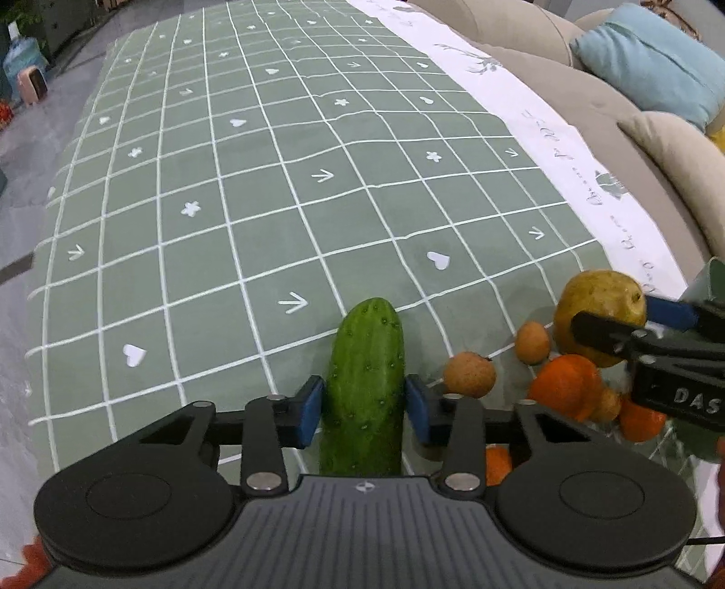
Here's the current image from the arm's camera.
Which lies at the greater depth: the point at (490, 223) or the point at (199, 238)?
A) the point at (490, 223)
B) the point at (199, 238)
A
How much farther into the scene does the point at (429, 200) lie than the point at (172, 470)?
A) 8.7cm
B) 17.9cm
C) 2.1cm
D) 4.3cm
B
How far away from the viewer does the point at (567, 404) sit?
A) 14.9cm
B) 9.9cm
A
